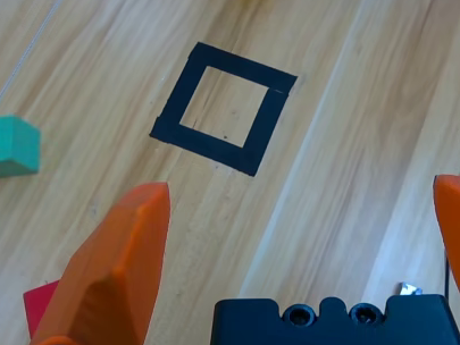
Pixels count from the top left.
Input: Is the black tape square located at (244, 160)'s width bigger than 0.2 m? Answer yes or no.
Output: no
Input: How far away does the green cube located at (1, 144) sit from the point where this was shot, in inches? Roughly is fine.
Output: 14
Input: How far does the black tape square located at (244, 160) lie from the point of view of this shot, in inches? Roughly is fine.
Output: 15
